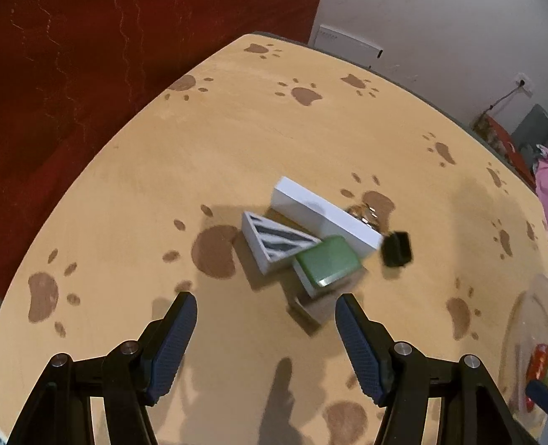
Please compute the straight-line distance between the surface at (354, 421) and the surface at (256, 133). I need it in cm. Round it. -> 27
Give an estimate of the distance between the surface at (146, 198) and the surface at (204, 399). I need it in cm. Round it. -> 16
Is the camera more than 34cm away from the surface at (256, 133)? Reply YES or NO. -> NO.
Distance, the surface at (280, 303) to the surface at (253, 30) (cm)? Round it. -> 55
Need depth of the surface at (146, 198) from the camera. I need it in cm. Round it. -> 20
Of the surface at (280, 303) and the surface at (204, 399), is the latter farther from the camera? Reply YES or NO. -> NO.
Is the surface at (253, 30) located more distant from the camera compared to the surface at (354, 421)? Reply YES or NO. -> YES.
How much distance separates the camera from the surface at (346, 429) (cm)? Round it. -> 14
